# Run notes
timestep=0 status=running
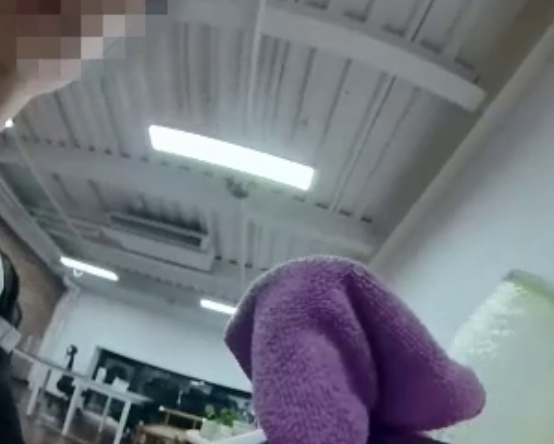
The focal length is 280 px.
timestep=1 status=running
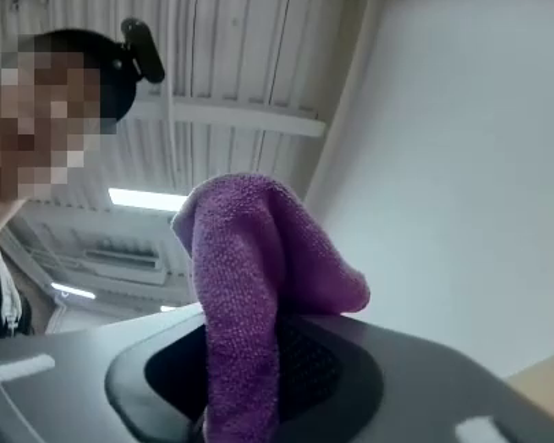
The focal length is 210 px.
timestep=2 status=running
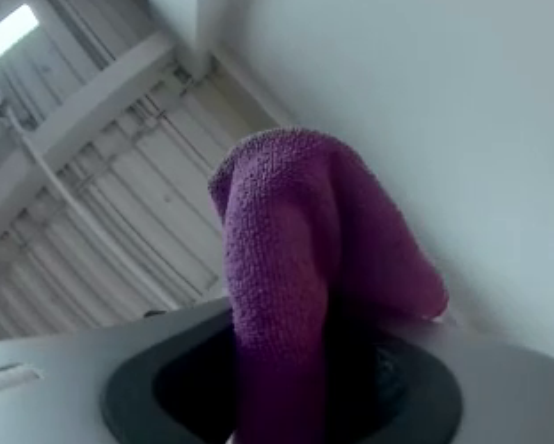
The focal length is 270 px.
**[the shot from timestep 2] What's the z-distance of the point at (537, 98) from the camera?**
0.58 m

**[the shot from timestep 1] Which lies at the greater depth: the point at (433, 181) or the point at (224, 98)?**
The point at (224, 98)

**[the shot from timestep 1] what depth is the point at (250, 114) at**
1.51 m

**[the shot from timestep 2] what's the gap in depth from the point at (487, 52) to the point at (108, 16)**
1.01 m

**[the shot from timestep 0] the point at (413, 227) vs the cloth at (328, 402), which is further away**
The point at (413, 227)

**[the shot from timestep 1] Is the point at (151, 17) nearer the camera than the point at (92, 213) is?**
Yes

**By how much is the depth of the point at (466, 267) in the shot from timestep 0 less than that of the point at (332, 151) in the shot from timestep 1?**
0.46 m

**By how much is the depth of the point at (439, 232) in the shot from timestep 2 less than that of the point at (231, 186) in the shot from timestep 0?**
0.59 m

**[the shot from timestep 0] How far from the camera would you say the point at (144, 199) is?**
3.40 m

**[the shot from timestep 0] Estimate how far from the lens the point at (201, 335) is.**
3.93 m

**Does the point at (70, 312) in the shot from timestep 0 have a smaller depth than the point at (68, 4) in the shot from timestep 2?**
No

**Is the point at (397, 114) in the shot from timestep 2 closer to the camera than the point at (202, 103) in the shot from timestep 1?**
Yes

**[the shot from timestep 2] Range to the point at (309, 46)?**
1.08 m

